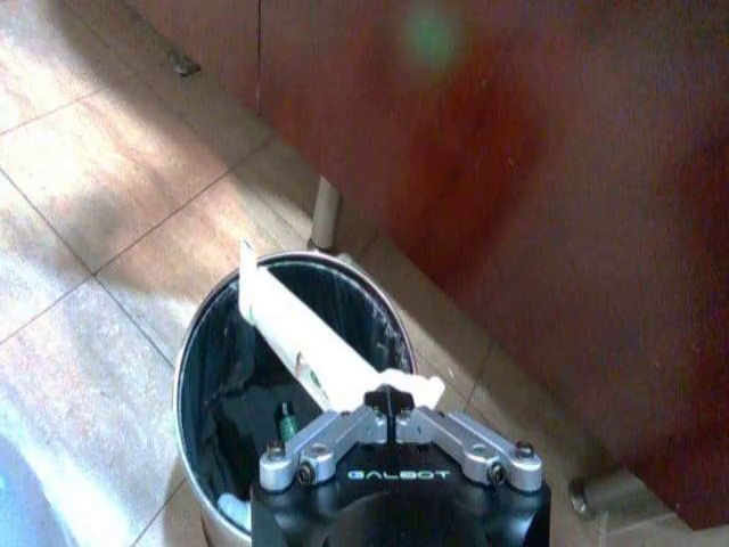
- estimated depth of the surface at (40, 101) (inches): 31.4
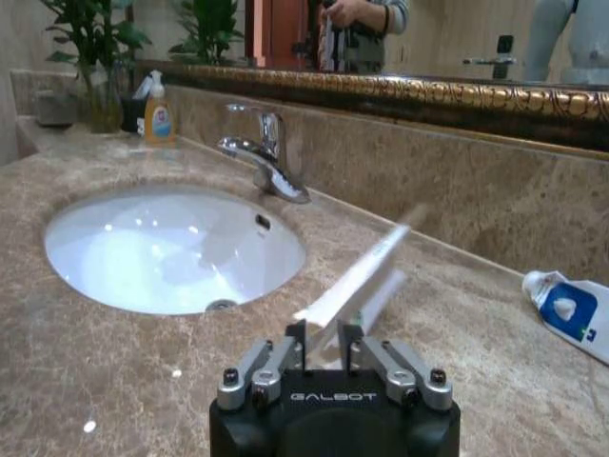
- estimated depth of the surface at (515, 331) (inches): 12.2
